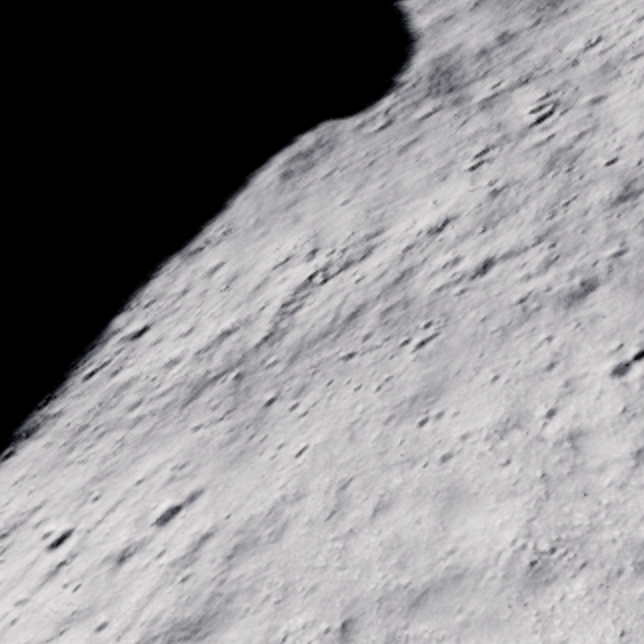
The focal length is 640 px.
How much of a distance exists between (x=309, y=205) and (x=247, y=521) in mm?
14638

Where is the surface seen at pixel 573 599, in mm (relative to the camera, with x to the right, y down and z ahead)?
(3155, 3577, 9693)

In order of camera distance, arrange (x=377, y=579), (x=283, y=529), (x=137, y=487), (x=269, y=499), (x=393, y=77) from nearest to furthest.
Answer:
(x=377, y=579) → (x=283, y=529) → (x=269, y=499) → (x=137, y=487) → (x=393, y=77)

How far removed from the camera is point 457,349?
14880mm

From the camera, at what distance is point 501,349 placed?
14295mm

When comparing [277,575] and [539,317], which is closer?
[277,575]

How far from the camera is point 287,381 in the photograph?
659 inches

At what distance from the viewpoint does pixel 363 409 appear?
1457 cm

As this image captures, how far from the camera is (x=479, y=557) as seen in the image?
1070 centimetres

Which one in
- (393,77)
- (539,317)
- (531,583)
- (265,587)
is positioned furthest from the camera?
(393,77)

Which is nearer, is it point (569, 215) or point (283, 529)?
point (283, 529)

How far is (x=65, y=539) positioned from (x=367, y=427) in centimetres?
818

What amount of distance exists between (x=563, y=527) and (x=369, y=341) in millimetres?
6881

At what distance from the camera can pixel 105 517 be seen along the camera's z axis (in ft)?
51.6

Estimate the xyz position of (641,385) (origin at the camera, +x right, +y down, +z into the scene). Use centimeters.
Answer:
(515, 96, 1212)

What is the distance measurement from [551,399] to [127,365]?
13.9 meters

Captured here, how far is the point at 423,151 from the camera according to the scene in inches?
987

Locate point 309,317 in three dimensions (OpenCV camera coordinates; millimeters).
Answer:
(-501, -202, 18751)

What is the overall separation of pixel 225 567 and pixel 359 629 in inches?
128

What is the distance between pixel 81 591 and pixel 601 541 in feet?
33.6

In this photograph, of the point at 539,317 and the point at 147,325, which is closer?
the point at 539,317

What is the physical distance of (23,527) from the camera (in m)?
17.0

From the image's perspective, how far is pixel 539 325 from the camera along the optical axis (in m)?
14.4
